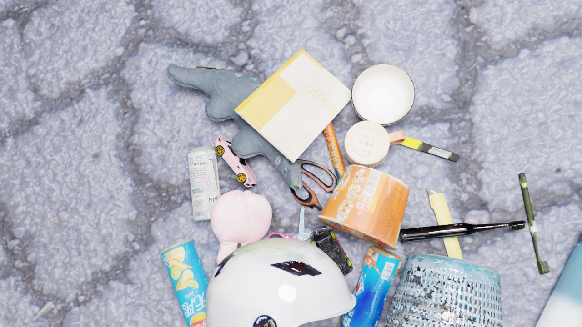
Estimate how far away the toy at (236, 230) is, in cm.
81.7
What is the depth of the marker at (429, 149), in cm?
80.3
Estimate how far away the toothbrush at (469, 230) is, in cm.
75.9
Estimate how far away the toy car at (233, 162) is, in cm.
84.0
